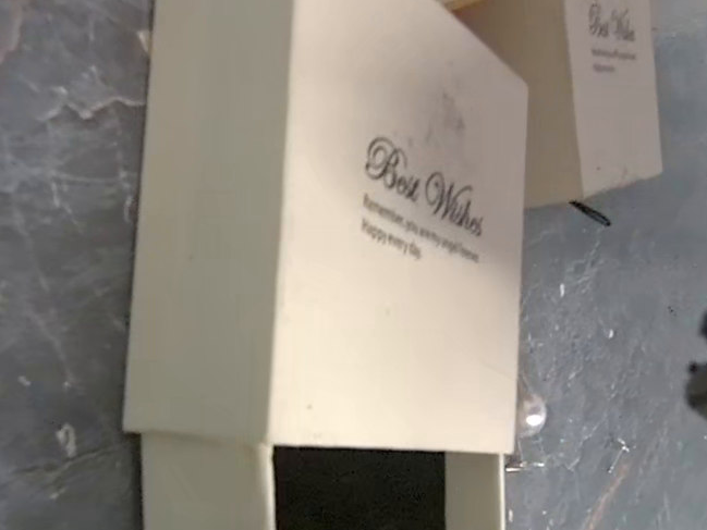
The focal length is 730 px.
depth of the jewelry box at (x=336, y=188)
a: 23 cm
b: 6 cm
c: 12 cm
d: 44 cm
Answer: c
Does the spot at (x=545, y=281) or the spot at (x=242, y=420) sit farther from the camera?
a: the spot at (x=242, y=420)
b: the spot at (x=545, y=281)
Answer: b
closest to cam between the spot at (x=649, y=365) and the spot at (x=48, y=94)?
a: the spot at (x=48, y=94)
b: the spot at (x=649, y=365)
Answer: a
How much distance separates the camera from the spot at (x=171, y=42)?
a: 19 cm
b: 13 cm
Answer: b
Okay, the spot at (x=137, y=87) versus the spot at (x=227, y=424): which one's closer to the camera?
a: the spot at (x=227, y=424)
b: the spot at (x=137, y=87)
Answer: a
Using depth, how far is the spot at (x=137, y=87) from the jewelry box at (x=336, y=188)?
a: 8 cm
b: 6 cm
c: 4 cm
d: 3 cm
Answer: c
